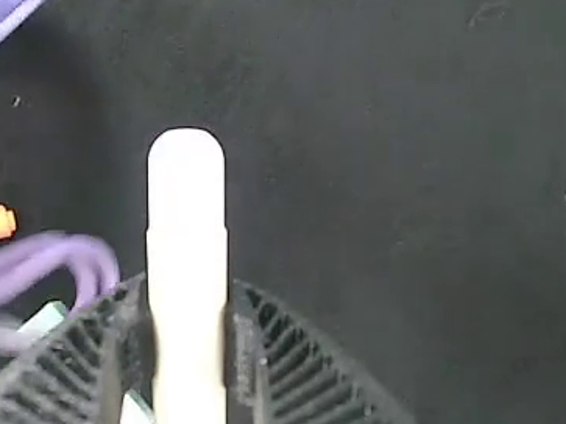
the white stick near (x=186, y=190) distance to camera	13 cm.
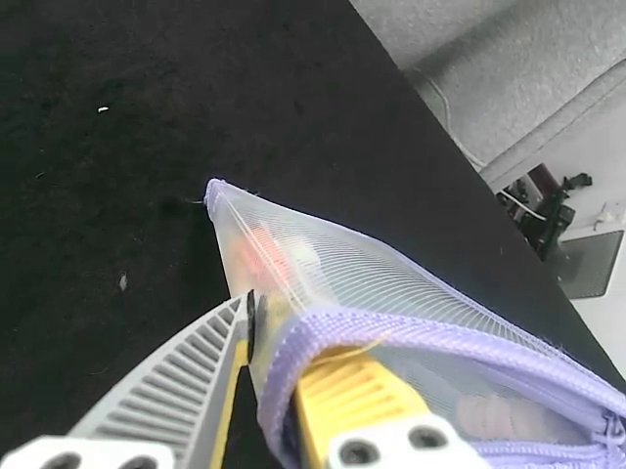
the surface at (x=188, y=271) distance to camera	29 cm.
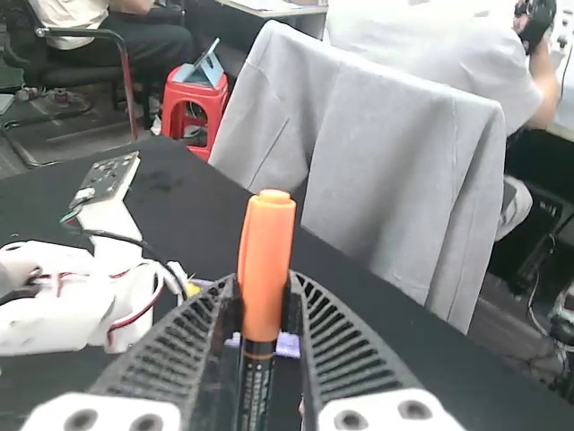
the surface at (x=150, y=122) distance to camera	229 cm.
